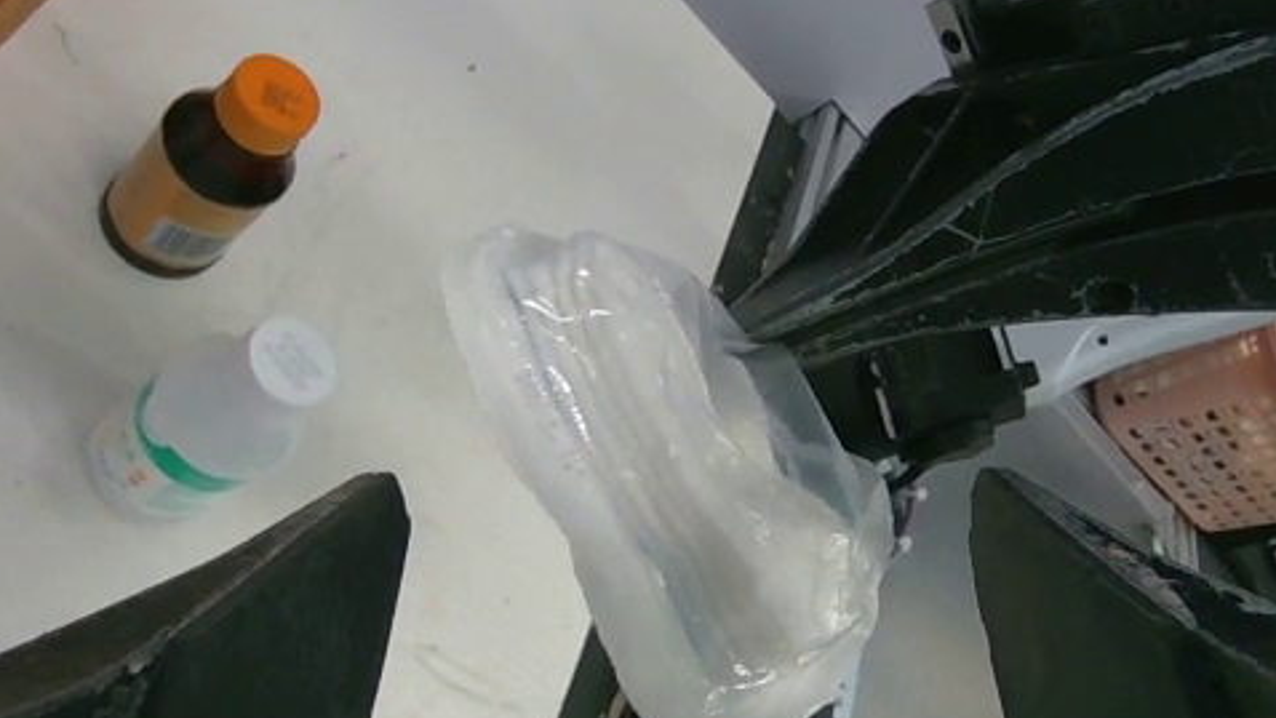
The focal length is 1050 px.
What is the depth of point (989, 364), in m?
0.510
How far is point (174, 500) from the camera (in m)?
0.329
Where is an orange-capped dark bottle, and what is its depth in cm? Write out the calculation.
Location: (214, 164)
Opposite edges: (164, 117), (260, 209)
Size in pixels = √((260 − 164)² + (209 − 117)²) = 133 px
True size ≈ 4.1 cm
Distance = focal length × true size / size in pixels = 1050 × 4.1 / 133 = 32.4 cm
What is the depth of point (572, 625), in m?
0.458
